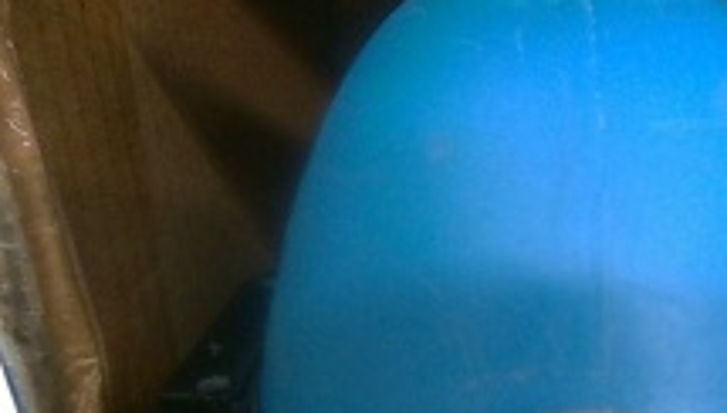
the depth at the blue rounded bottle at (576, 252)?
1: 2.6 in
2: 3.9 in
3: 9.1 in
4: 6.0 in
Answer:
1: 2.6 in
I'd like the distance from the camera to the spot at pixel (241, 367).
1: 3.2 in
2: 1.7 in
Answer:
1: 3.2 in
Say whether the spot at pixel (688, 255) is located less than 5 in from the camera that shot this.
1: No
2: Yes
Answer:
2: Yes
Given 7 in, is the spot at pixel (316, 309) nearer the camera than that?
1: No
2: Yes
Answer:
2: Yes
